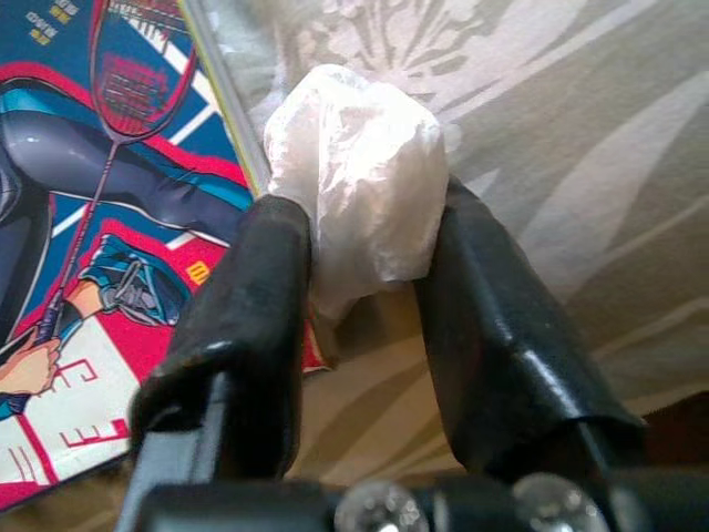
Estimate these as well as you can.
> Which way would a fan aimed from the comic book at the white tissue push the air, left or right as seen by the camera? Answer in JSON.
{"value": "right"}
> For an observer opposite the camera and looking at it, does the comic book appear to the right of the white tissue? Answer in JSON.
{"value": "yes"}
